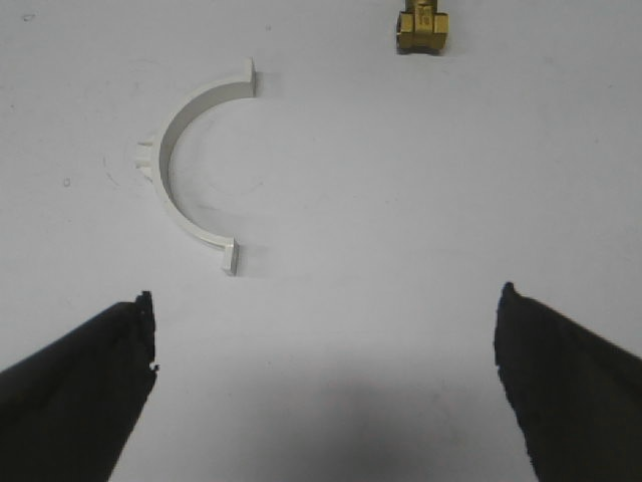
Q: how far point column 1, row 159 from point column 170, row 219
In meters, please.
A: approximately 0.127 m
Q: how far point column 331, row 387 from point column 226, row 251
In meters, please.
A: approximately 0.107 m
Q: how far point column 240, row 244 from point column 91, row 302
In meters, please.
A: approximately 0.100 m
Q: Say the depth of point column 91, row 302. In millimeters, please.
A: approximately 317 mm
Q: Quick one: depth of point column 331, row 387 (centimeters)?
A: approximately 30.4 cm
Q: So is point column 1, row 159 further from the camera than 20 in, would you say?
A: no
